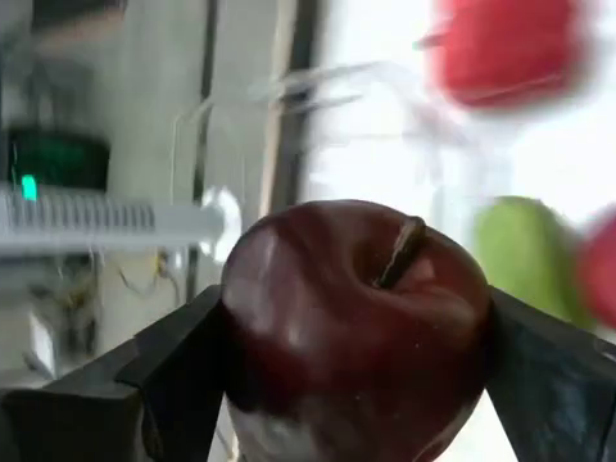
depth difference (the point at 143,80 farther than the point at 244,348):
216.8 cm.
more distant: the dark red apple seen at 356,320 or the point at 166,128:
The point at 166,128.
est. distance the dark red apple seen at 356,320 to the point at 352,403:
1.6 cm.
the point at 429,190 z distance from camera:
29.4 cm.
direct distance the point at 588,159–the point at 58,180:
283.0 cm.
